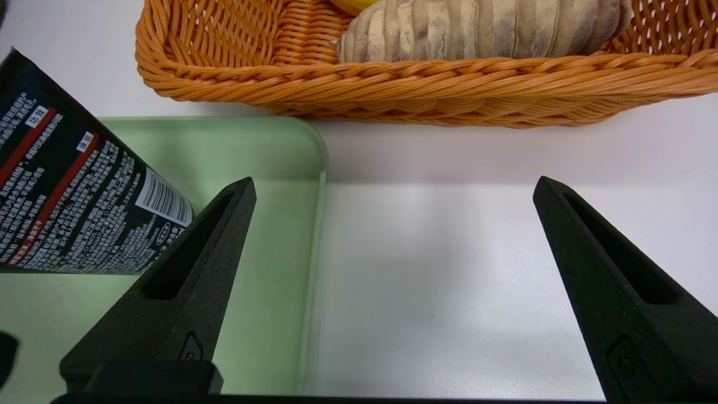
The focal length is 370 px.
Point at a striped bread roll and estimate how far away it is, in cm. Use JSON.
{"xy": [482, 30], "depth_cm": 17.5}
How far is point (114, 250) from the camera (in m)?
0.165
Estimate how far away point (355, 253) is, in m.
0.224
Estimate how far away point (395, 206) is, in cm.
23.1
